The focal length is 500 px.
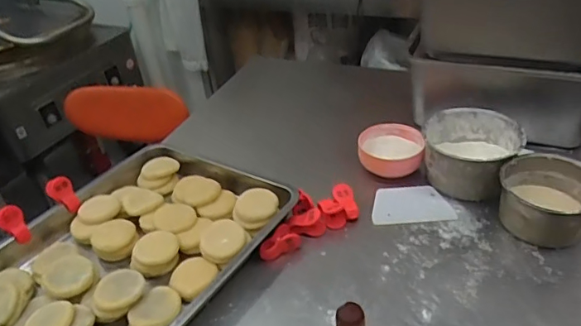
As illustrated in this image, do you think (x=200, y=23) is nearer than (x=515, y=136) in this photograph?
No

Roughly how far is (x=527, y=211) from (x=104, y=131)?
92.0 centimetres

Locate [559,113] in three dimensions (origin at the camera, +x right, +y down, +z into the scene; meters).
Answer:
(0.456, -0.084, 0.841)

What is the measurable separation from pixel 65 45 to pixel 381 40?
1.076 metres

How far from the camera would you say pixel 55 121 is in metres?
1.621

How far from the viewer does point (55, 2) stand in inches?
69.35

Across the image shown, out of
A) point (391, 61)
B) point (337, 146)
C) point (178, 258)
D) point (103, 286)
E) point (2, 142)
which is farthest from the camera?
point (391, 61)

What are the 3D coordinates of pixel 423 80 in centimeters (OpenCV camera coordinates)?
(23.8, -14.8, 88.8)

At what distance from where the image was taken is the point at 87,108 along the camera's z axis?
1.141 metres

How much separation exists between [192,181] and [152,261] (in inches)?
6.29

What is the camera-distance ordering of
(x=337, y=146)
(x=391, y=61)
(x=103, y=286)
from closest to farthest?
1. (x=103, y=286)
2. (x=337, y=146)
3. (x=391, y=61)

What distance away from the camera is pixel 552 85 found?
0.817 m

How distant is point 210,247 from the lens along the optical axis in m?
0.687

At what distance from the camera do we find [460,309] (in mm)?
618

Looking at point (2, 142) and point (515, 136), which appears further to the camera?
point (2, 142)

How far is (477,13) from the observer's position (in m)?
0.870

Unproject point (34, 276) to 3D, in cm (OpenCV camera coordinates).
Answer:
(-36.7, 16.3, 71.0)

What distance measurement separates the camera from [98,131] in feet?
3.876

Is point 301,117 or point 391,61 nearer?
point 301,117

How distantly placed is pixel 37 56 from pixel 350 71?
3.379 ft

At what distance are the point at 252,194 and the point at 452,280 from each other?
12.13 inches

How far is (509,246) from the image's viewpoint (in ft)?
2.288

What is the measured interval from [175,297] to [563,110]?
69.1 cm
